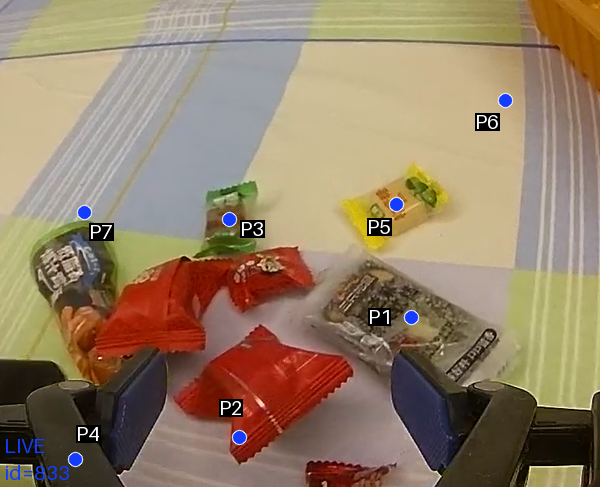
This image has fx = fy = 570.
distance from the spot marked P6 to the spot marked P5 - 106 millimeters
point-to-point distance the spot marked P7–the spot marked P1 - 203 millimeters
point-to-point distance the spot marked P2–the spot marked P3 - 121 millimeters
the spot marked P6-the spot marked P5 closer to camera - The spot marked P5
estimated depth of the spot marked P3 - 280 millimeters
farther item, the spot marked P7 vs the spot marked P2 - The spot marked P7
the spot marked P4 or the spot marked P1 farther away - The spot marked P1
